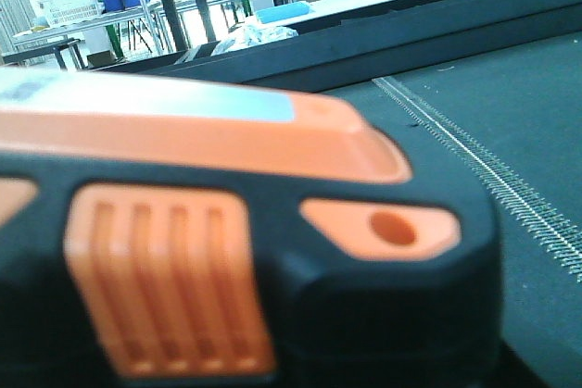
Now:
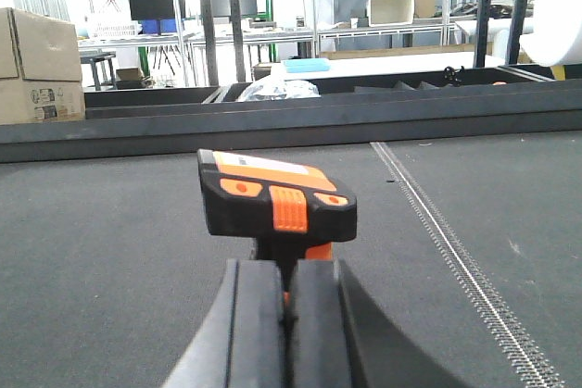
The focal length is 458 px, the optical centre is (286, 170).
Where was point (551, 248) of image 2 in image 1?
out of view
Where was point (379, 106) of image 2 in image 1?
[377, 29]
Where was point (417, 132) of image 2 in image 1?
[432, 56]
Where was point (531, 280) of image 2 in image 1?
out of view
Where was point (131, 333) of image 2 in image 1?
out of view
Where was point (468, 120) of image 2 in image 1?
[498, 28]
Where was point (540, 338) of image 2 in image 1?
out of view
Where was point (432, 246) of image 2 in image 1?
[508, 220]
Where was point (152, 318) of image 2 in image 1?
out of view
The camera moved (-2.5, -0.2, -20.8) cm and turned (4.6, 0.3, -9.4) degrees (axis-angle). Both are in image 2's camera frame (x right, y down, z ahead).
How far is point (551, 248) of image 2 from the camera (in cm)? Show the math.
Match in image 1: out of view, so can't triangulate
Depth by eye: about 50.1 cm
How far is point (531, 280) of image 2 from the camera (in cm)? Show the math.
Match in image 1: out of view, so can't triangulate
Depth by eye: about 45.0 cm
